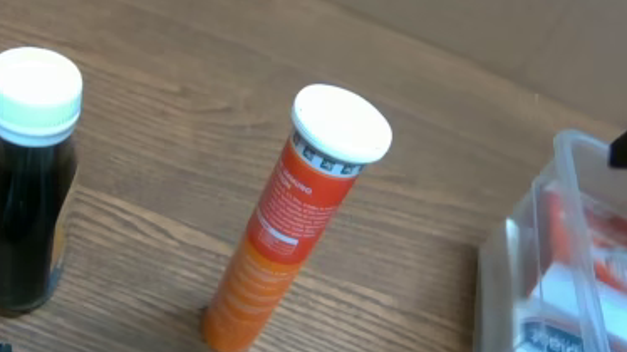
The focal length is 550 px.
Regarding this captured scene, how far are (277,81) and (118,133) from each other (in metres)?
0.153

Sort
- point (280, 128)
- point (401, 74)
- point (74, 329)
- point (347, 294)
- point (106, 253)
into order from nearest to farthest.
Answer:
1. point (74, 329)
2. point (106, 253)
3. point (347, 294)
4. point (280, 128)
5. point (401, 74)

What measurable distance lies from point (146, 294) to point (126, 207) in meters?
0.056

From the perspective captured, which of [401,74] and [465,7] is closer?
[401,74]

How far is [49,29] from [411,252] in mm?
293

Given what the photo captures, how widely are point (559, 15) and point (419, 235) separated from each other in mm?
347

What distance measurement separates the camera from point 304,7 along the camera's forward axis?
0.558 m

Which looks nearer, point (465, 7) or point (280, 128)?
point (280, 128)

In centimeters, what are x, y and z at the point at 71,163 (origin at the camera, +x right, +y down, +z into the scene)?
(-8.8, -0.5, 19.2)

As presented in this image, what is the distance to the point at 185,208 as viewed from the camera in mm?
305

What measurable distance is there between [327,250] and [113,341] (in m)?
0.137

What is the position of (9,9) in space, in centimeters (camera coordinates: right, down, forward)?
(-21.6, -11.8, 37.0)

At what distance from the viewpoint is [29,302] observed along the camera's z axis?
220mm

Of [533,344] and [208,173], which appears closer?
[533,344]

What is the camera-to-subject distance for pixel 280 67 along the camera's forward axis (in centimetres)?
45.4

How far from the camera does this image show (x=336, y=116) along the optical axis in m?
0.173

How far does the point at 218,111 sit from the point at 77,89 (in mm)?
208

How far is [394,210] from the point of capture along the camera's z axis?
14.87 inches

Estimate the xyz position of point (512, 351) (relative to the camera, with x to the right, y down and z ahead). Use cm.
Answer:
(9.9, 8.8, 27.9)

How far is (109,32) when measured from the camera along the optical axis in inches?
15.67

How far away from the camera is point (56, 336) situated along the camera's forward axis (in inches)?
8.86

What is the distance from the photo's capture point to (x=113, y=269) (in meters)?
0.259

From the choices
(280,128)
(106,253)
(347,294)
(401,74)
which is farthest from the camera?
(401,74)
